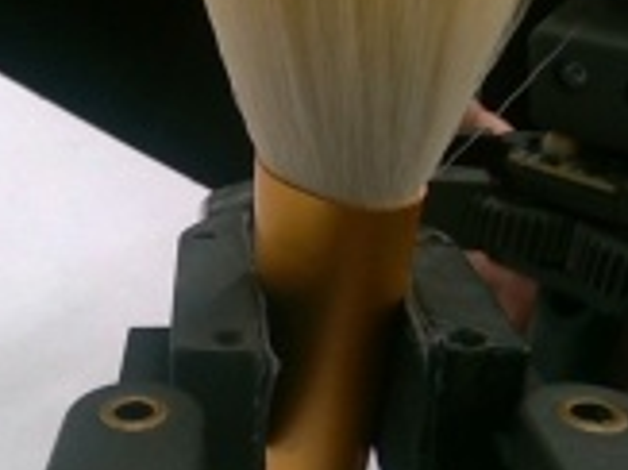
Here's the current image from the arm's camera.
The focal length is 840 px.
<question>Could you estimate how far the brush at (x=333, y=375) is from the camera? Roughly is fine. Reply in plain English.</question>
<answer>I'd estimate 4 in.</answer>
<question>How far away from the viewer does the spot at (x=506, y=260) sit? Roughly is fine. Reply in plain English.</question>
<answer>8 in.</answer>
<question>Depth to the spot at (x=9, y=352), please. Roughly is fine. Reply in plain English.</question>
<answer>Maybe 12 in.</answer>
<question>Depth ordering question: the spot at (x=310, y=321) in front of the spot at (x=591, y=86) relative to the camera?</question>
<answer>Yes</answer>
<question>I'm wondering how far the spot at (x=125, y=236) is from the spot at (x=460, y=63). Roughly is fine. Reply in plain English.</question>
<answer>Around 15 in, point to point.</answer>
